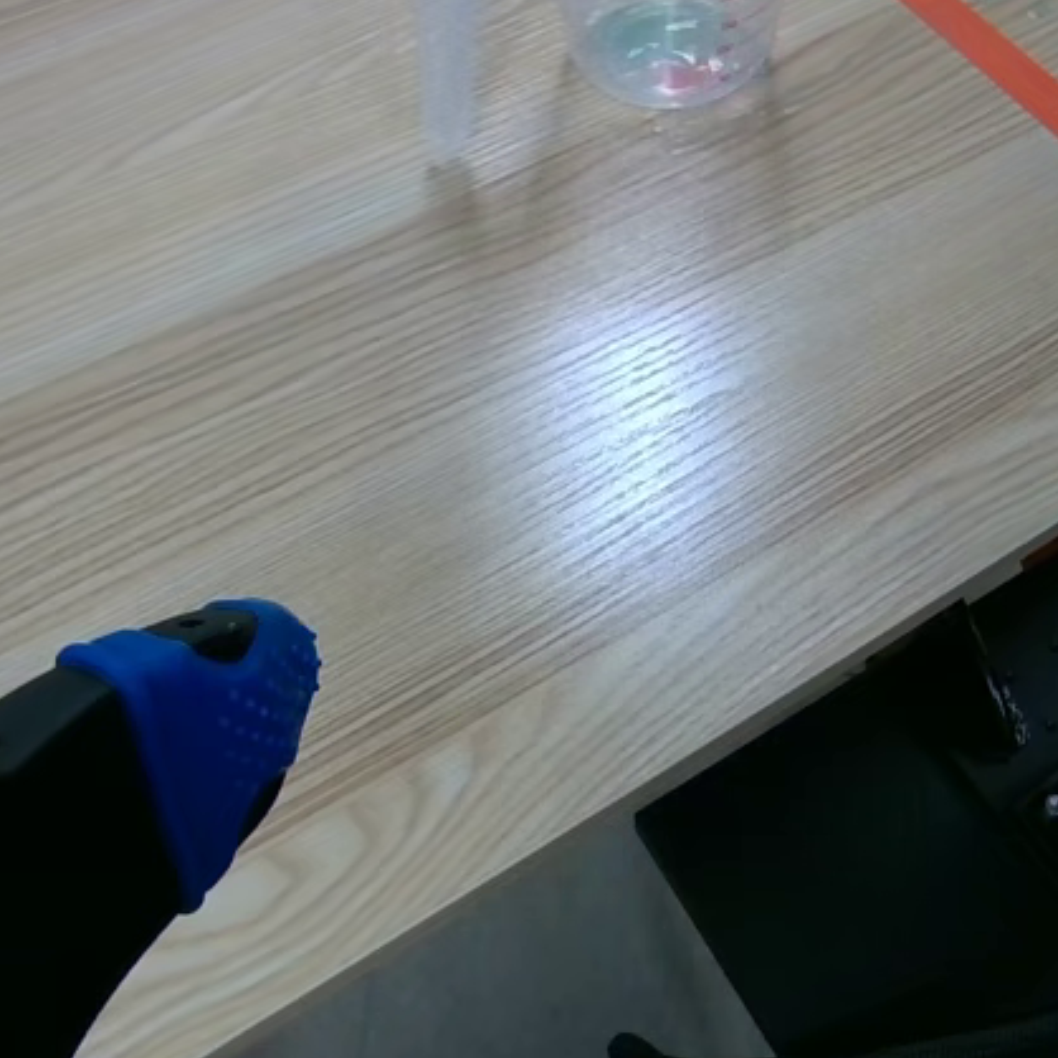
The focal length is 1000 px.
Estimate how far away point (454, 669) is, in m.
0.264
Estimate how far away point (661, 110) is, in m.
0.348
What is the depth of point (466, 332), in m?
0.309
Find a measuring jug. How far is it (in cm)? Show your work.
Position in the image: (664, 41)
Edges: (570, 43), (770, 43)
Apparent span = 770 - 570 = 200 px
Real span ≈ 6.8 cm
Depth = focal length · real span / apparent span = 1000 · 6.8 / 200 = 34.0 cm
